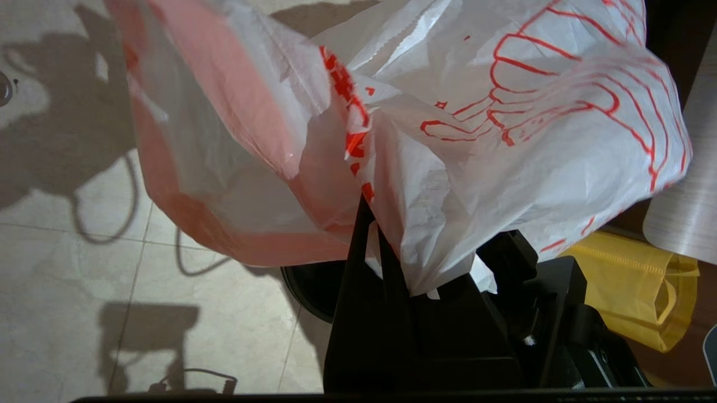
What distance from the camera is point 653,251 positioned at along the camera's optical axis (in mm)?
641

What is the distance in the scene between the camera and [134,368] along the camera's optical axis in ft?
2.103

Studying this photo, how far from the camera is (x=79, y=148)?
54.8 cm

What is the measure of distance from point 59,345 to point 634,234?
3.374 ft

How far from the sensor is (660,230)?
23.85 inches

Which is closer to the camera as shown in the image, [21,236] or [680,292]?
[21,236]

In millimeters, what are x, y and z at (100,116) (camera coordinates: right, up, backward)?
(-394, 135, -551)

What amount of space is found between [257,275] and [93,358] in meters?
0.296

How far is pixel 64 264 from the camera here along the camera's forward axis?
567 millimetres

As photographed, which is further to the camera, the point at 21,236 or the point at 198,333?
the point at 198,333

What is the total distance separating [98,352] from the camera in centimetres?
61.2

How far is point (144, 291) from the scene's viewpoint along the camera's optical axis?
625 millimetres

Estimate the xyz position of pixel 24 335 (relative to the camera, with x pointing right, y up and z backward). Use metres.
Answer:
(-0.519, -0.203, -0.563)

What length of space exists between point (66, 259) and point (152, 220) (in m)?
0.133

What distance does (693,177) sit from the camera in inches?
23.05

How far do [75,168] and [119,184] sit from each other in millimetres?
60
